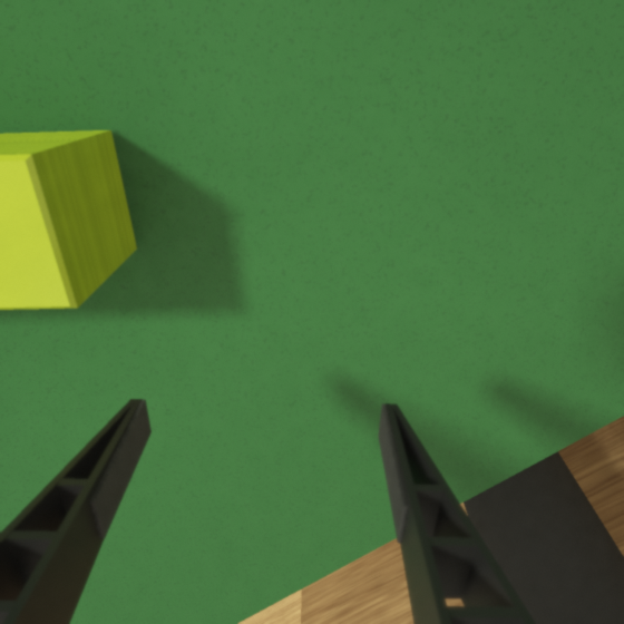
Prompt: Are the camera and pixel x=301, y=390 less than 8 centimetres apart?
Response: No.

Prompt: What's the camera's distance to pixel x=46, y=148?
Response: The range from the camera to pixel x=46, y=148 is 11.2 centimetres.

Prompt: How much farther from the camera is pixel x=390, y=613 than pixel x=372, y=284?
Response: Along the viewing axis, pixel x=390, y=613 lies beyond pixel x=372, y=284 by 35.4 centimetres.

Prompt: how far away is pixel x=235, y=349 from the camera in this shot
Response: As far as I can tell, pixel x=235, y=349 is 18.4 centimetres from the camera.

Prompt: Check whether the distance from the camera to pixel x=587, y=441 is below 82 centimetres.
Response: Yes.

Prompt: What depth does the camera see pixel x=575, y=421 at?
Response: Seen from the camera, pixel x=575, y=421 lies at a depth of 20.0 centimetres.

